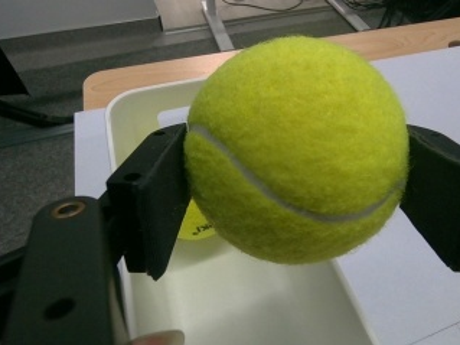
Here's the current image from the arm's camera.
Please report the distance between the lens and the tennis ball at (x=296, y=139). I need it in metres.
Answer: The tennis ball at (x=296, y=139) sits about 0.079 m away.
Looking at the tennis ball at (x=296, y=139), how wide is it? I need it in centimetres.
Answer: About 6.6 cm across.
